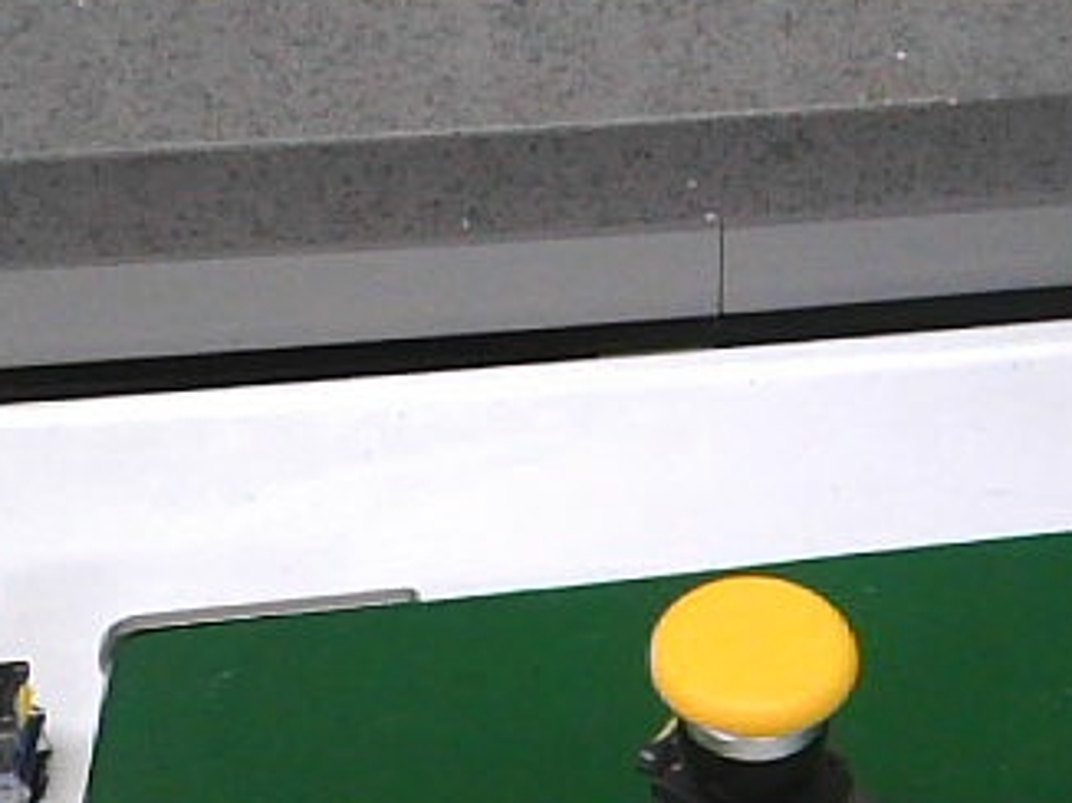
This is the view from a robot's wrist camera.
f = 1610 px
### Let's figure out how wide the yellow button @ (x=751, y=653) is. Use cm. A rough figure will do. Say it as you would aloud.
four centimetres

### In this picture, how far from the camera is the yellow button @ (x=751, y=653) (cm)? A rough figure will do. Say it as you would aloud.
twenty-nine centimetres

